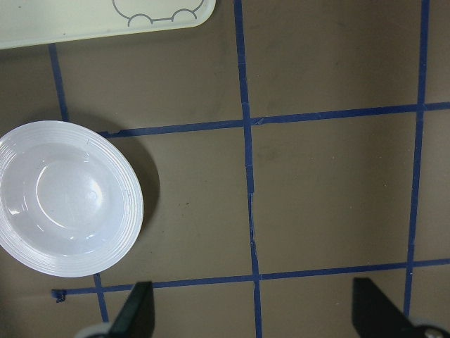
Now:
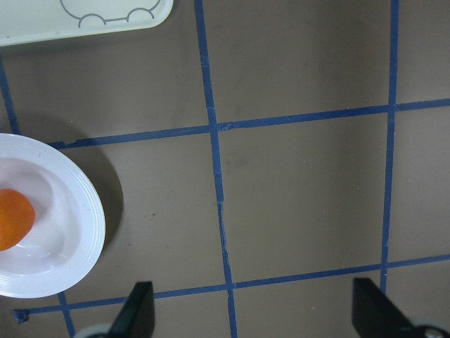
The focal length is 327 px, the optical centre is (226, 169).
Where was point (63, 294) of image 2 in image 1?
[99, 276]
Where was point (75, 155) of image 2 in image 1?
[119, 143]
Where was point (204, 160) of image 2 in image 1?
[237, 152]
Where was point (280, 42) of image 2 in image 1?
[313, 42]
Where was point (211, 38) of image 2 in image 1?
[249, 37]
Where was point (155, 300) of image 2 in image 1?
[184, 288]
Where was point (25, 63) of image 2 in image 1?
[78, 58]
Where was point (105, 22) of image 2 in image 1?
[152, 21]
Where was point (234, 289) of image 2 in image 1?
[260, 281]
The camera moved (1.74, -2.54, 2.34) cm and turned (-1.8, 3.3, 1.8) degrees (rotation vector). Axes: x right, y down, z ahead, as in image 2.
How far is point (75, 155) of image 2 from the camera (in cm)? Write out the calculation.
Match in image 1: (119, 143)
Lens distortion: small
Corrected for the turn = (119, 143) rotated by (1.8, -3.3, -1.8) degrees = (96, 136)
Disparity in x = 96 - 75 = 21 px
Pixels from centre = 96 - 226 = -130 px
Depth = (focal length * move right - pixels from centre * move ahead) / disparity = (327 * 1.74 - (-130) * 2.34) / 21 = (568.98 - (-304.2)) / 21 = 873.18 / 21 = 41.6 cm
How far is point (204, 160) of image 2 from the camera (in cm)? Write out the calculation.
Match in image 1: (237, 152)
Lens distortion: small
Corrected for the turn = (237, 152) rotated by (1.8, -3.3, -1.8) degrees = (217, 142)
Disparity in y = 142 - 160 = -18 px
Pixels from centre = 142 - 169 = -27 px
Depth = (focal length * move down - pixels from centre * move ahead) / disparity = (327 * (-2.54) - (-27) * 2.34) / (-18) = (-830.58 - (-63.18)) / (-18) = -767.4 / (-18) = 42.6 cm
